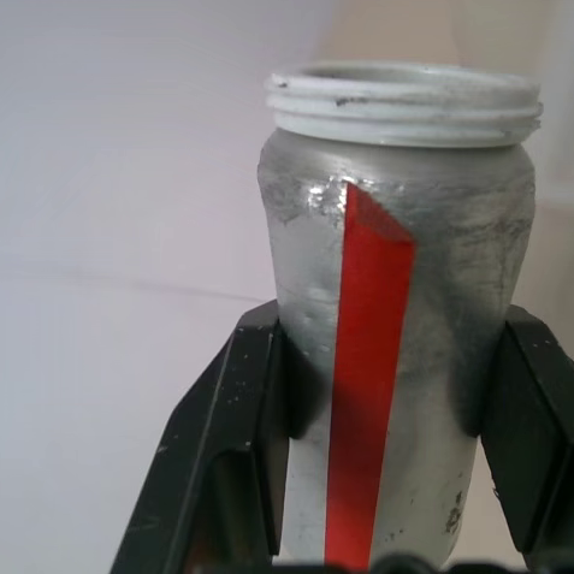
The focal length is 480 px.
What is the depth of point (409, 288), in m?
0.063
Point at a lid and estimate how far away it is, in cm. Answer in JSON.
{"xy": [373, 104], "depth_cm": 5.9}
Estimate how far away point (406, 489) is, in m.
0.080
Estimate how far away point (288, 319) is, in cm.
7.5
